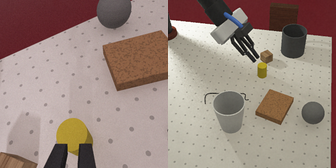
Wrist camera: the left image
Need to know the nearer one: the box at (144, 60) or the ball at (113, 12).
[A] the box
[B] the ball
[A] the box

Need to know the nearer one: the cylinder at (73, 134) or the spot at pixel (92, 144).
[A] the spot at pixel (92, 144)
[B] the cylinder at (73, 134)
[B] the cylinder at (73, 134)

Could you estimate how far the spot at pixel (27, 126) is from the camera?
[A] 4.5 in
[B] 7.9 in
[B] 7.9 in

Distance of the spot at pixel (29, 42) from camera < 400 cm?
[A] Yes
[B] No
[A] Yes

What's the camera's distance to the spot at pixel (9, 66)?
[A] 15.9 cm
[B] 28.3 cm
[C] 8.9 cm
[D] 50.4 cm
[B] 28.3 cm

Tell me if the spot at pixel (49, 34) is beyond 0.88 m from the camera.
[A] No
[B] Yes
[B] Yes

